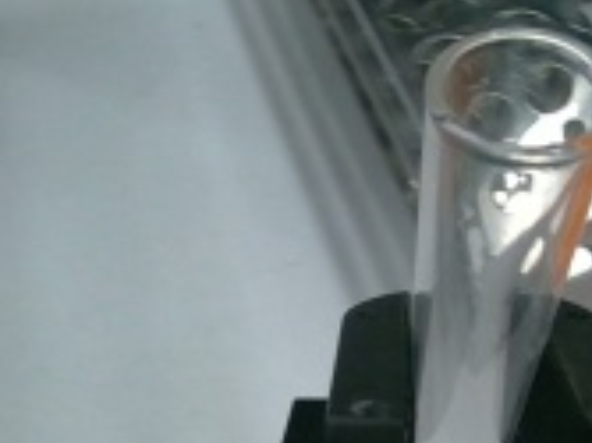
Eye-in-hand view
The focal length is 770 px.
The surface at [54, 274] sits 29.2cm from the camera.
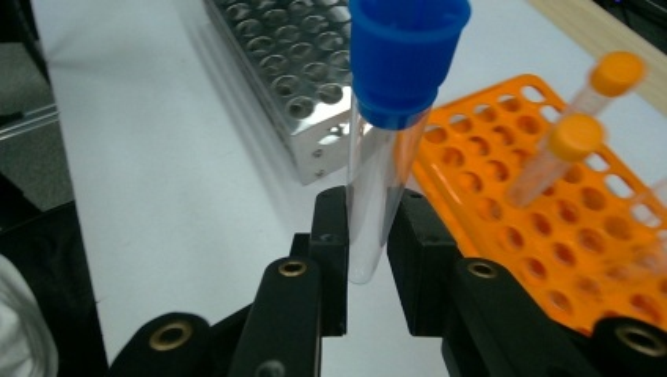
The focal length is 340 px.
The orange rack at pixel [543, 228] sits 22.3cm from the camera.
